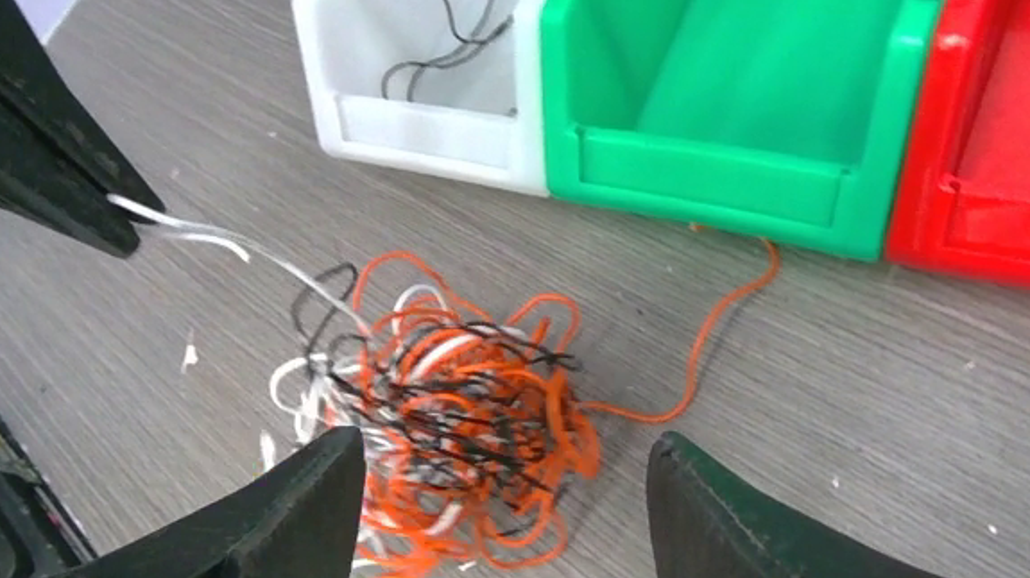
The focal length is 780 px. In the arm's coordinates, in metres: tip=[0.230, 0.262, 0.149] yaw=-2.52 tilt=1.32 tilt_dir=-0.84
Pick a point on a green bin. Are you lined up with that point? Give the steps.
Green bin: at (738, 25)
Where the gripper would land, going straight down: (664, 557)
Error right in the image ≈ 0.053 m
Error up in the image ≈ 0.209 m
Image right, in the arm's axes = (cos(yaw), sin(yaw)) = (cos(-2.52), sin(-2.52)) = (-0.813, -0.582)
Image up, in the arm's axes = (-sin(yaw), cos(yaw)) = (0.582, -0.813)
Move = error right × image right + error up × image up = 0.053 × (-0.813, -0.582) + 0.209 × (0.582, -0.813) = (0.079, -0.201) m
Goal = tip + move = (0.230, 0.262) + (0.079, -0.201) = (0.309, 0.061) m
Distance to move = √(0.079² + (-0.201)²) = 0.216 m
Lined up (within 0.02 m)? 0.216 ≥ 0.02, so no
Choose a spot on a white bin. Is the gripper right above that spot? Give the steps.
White bin: at (369, 11)
Where the gripper would land, going straight down: (664, 557)
Error right in the image ≈ -0.097 m
Error up in the image ≈ 0.236 m
Image right, in the arm's axes = (cos(yaw), sin(yaw)) = (cos(-2.52), sin(-2.52)) = (-0.813, -0.582)
Image up, in the arm's axes = (-sin(yaw), cos(yaw)) = (0.582, -0.813)
Move = error right × image right + error up × image up = -0.097 × (-0.813, -0.582) + 0.236 × (0.582, -0.813) = (0.216, -0.135) m
Goal = tip + move = (0.230, 0.262) + (0.216, -0.135) = (0.446, 0.127) m
Distance to move = √(0.216² + (-0.135)²) = 0.255 m
Lined up (within 0.02 m)? 0.255 ≥ 0.02, so no
